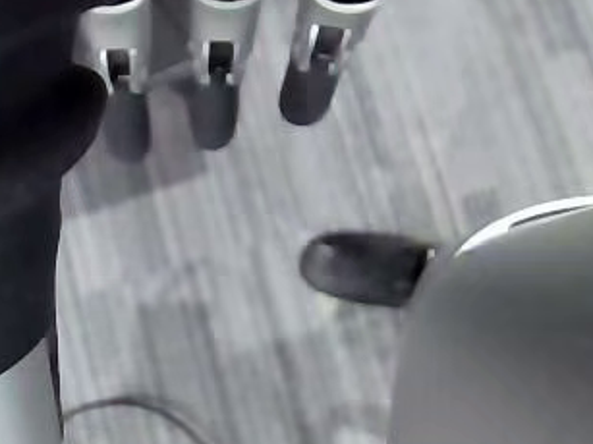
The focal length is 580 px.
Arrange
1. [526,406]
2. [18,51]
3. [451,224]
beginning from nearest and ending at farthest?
[18,51]
[526,406]
[451,224]

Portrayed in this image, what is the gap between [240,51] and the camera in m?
0.156

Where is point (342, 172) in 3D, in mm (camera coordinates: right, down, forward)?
(45, -51, 601)

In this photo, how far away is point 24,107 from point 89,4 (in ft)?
0.045

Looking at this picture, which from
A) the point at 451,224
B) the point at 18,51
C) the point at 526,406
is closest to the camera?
the point at 18,51

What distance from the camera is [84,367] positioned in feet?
2.077

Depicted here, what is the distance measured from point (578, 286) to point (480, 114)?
1.508 ft

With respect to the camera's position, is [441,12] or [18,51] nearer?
[18,51]

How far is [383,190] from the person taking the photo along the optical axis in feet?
1.950

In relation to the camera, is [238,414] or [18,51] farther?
[238,414]

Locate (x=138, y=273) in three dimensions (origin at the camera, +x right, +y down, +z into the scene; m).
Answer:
(-0.175, 0.056, 0.628)

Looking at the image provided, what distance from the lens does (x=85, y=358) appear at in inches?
24.93

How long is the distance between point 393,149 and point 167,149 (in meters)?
0.239

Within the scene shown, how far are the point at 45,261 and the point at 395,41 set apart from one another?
0.580m

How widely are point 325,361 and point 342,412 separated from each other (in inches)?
1.95

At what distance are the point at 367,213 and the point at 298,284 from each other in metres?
0.100

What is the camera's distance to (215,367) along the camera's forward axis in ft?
2.003

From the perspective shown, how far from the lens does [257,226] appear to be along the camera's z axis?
2.001 ft

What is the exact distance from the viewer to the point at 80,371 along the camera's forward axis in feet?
2.077

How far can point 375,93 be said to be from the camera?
23.67 inches

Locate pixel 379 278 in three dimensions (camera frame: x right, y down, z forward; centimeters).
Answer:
(7.7, 5.3, 58.0)

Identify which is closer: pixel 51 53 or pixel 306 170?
pixel 51 53

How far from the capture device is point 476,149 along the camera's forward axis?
58.6 centimetres
